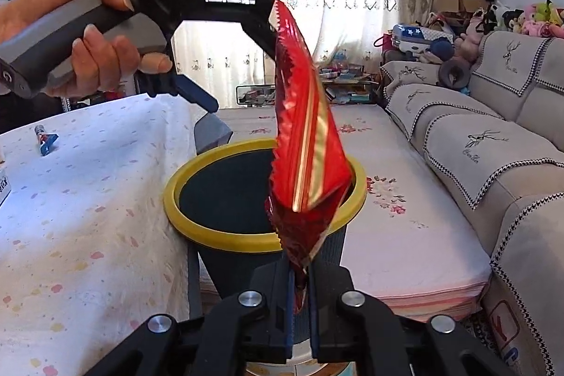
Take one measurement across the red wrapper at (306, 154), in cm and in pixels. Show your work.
Actual size ~ 1.9 cm
Endpoints: (274, 154), (345, 156)
Size in pixels = sqrt((345 - 274)**2 + (156 - 154)**2) = 71 px
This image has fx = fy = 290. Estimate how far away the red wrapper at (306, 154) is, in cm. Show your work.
Depth = focal length * actual size / size in pixels = 290 * 1.9 / 71 = 7.8 cm
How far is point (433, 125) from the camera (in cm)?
122.9
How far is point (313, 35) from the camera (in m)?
2.583
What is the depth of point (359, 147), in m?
1.590
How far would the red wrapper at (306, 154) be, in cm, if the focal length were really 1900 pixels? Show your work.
Depth = focal length * actual size / size in pixels = 1900 * 1.9 / 71 = 50.8 cm
